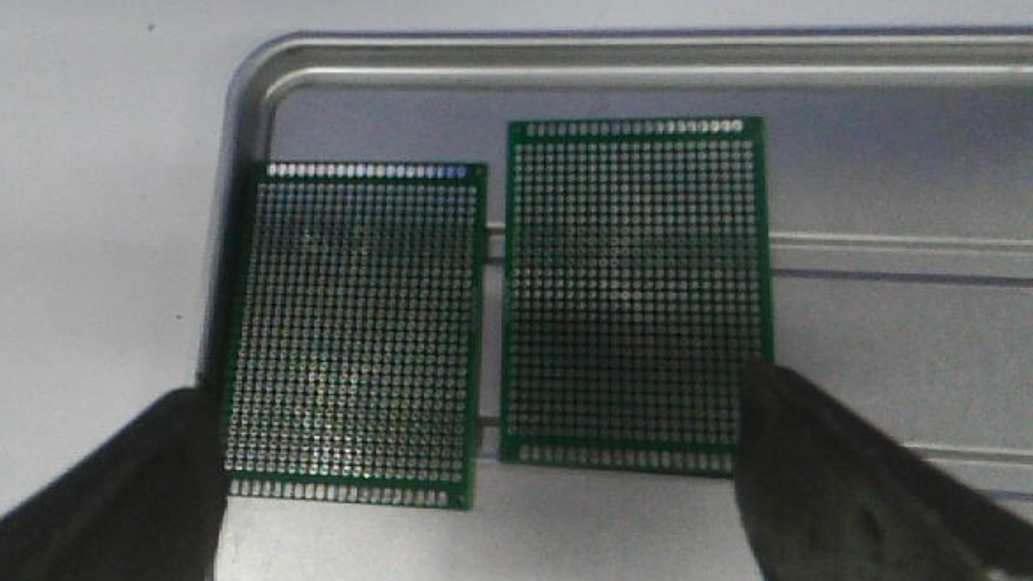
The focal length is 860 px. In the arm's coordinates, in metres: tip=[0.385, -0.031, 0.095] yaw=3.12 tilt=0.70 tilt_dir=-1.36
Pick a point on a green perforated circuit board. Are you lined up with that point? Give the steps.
Green perforated circuit board: at (638, 251)
Going straight down, the gripper lands at: (547, 458)
Offset right in the picture ~ 0.023 m
Offset up in the picture ~ 0.046 m
Picture right, in the arm's axes = (cos(yaw), sin(yaw)) = (cos(3.12), sin(3.12)) = (-1.000, 0.022)
Picture up, in the arm's axes = (-sin(yaw), cos(yaw)) = (-0.022, -1.000)
Move = offset right * picture right + offset up * picture up = 0.023 * (-1.000, 0.022) + 0.046 * (-0.022, -1.000) = (-0.024, -0.045) m
New position = tip + move = (0.385, -0.031) + (-0.024, -0.045) = (0.361, -0.076) m
Distance to move = sqrt((-0.024)**2 + (-0.045)**2) = 0.051 m
Lined up (within 0.02 m)? 0.051 >= 0.02, so no
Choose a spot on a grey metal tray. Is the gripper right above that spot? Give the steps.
Grey metal tray: at (897, 131)
Going straight down, the gripper lands at: (547, 458)
Offset right in the picture ~ 0.085 m
Offset up in the picture ~ 0.069 m
Picture right, in the arm's axes = (cos(yaw), sin(yaw)) = (cos(3.12), sin(3.12)) = (-1.000, 0.022)
Picture up, in the arm's axes = (-sin(yaw), cos(yaw)) = (-0.022, -1.000)
Move = offset right * picture right + offset up * picture up = 0.085 * (-1.000, 0.022) + 0.069 * (-0.022, -1.000) = (-0.087, -0.067) m
New position = tip + move = (0.385, -0.031) + (-0.087, -0.067) = (0.298, -0.098) m
Distance to move = sqrt((-0.087)**2 + (-0.067)**2) = 0.110 m
Lined up (within 0.02 m)? 0.110 >= 0.02, so no
